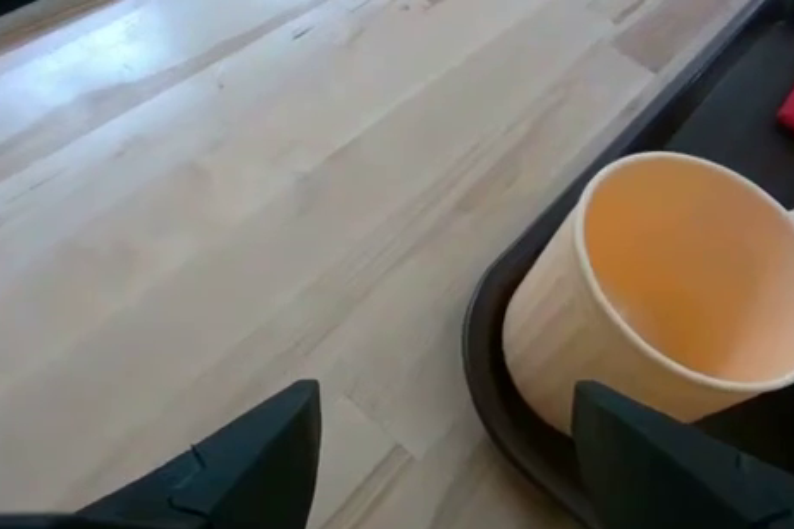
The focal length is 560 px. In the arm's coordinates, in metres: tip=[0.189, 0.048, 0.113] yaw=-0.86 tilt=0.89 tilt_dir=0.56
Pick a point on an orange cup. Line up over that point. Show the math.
Orange cup: pixel (676, 294)
Where the gripper would land: (375, 519)
Error right in the picture ≈ 0.118 m
Error up in the picture ≈ 0.085 m
Picture right, in the arm's axes = (cos(yaw), sin(yaw)) = (cos(-0.86), sin(-0.86)) = (0.652, -0.758)
Picture up, in the arm's axes = (-sin(yaw), cos(yaw)) = (0.758, 0.652)
Move = error right × picture right + error up × picture up = 0.118 × (0.652, -0.758) + 0.085 × (0.758, 0.652) = (0.141, -0.034) m
Goal = tip + move = (0.189, 0.048) + (0.141, -0.034) = (0.330, 0.014) m
Length of the move = √(0.141² + (-0.034)²) = 0.145 m
Lined up already (within 0.02 m)? 0.145 ≥ 0.02, so no
